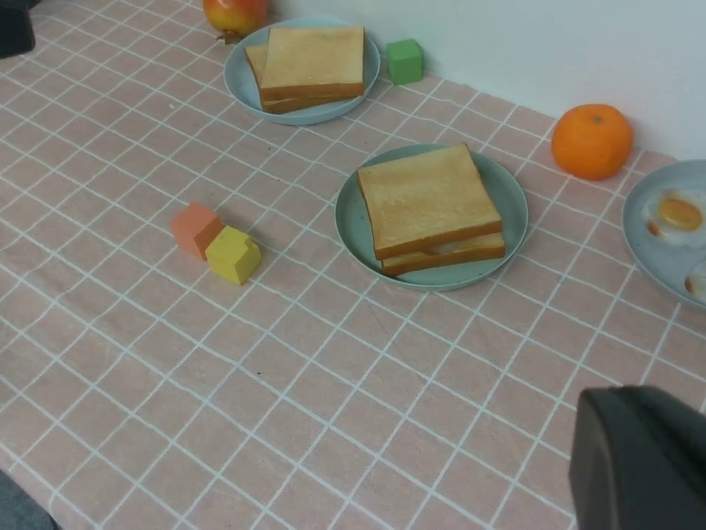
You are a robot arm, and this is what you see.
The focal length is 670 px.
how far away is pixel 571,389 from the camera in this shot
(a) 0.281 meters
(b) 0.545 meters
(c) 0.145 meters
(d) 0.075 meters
b
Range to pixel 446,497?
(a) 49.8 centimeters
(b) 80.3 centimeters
a
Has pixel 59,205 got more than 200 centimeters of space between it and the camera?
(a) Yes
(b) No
b
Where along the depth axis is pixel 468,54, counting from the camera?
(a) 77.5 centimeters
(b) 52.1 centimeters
a
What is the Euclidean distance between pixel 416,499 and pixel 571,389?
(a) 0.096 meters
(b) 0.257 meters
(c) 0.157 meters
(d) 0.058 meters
c
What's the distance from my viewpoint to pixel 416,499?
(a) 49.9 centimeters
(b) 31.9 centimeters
a
